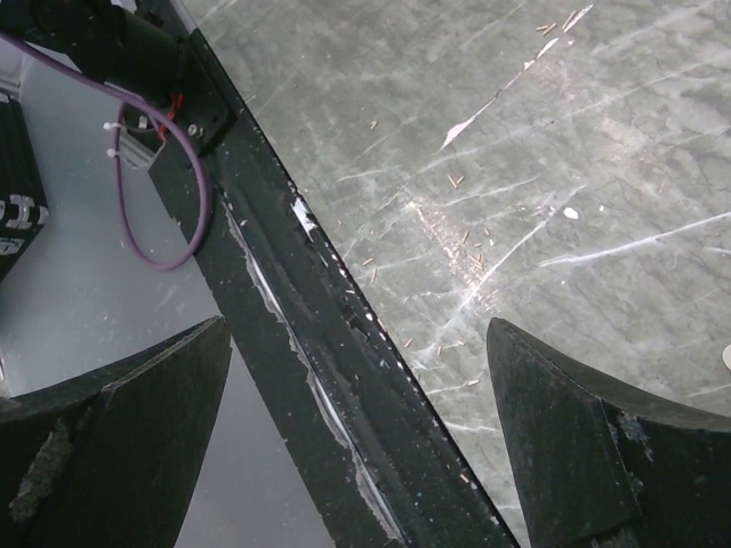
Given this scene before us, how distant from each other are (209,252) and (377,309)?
171mm

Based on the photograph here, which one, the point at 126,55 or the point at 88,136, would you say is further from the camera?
the point at 88,136

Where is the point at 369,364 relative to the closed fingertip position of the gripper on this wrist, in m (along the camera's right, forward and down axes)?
(0.002, 0.153, 0.044)

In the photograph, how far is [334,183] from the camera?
0.33 meters

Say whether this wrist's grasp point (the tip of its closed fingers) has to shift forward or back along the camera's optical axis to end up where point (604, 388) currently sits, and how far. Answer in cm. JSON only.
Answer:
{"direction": "back", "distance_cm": 6.3}

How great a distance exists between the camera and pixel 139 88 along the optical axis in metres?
0.39

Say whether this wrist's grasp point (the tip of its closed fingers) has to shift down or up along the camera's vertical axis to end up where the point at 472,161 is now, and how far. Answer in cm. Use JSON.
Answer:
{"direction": "up", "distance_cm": 8.6}

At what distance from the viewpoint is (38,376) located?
0.53 m

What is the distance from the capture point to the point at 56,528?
0.235 ft

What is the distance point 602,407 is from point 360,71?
30.2cm

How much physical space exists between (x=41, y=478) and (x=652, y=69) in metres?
0.29

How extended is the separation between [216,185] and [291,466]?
239mm

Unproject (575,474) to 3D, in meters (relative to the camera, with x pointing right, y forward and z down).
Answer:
(0.038, 0.084, 0.038)

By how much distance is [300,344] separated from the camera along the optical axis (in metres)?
0.33

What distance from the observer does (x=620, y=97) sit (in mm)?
235

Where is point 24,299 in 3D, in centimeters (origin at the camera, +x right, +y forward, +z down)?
(-44.3, 56.3, 3.6)

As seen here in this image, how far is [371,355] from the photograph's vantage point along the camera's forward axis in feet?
0.99

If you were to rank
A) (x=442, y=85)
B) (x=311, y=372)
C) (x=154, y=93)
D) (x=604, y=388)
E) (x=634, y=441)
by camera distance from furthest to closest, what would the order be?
(x=154, y=93), (x=311, y=372), (x=442, y=85), (x=604, y=388), (x=634, y=441)

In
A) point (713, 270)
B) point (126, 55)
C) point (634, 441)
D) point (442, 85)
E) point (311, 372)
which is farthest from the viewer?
point (126, 55)

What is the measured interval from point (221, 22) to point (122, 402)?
0.42 m

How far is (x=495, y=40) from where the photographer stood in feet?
0.89

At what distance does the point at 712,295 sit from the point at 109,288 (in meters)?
0.51

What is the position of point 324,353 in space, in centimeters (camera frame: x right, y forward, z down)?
(-3.5, 32.0, 5.8)

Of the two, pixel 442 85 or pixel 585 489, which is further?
pixel 442 85

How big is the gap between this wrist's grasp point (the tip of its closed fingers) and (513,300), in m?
0.14

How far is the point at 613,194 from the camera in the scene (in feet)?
0.77

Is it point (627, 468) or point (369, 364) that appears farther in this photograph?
point (369, 364)
